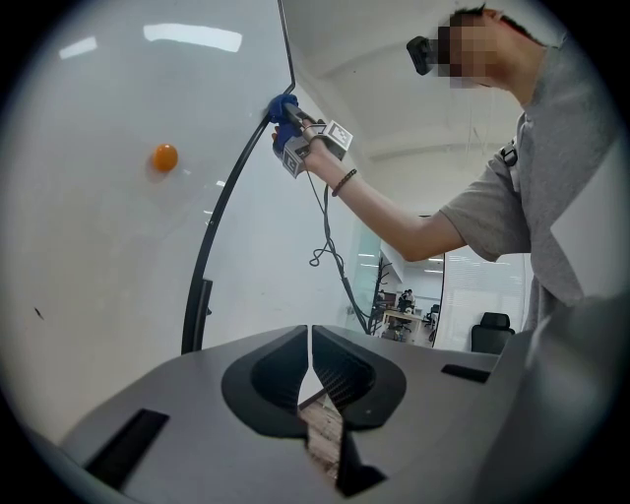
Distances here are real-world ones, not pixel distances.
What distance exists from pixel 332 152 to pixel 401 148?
97.54 inches

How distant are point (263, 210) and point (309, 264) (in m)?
0.454

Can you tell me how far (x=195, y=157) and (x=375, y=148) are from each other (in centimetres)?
256.2

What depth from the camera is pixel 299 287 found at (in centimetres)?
90.3

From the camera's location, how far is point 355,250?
4.967 ft

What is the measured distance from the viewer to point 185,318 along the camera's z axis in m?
0.177

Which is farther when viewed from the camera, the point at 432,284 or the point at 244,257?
the point at 432,284

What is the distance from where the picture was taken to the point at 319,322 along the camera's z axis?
107.0cm

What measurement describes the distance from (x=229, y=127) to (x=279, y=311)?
3.108 ft

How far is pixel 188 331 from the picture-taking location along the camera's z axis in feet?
0.588

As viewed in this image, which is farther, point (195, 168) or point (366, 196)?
point (195, 168)

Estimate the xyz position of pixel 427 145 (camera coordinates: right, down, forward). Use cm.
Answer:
(173.4, -164.5, 164.1)

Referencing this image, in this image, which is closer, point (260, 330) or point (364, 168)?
point (260, 330)

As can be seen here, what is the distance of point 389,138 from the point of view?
1.894 m

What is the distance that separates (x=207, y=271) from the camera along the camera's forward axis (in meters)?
0.495

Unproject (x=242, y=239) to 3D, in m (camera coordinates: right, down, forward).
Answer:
(-0.314, -0.056, 0.613)

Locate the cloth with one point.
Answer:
(283, 105)

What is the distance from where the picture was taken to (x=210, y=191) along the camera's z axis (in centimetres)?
47.9
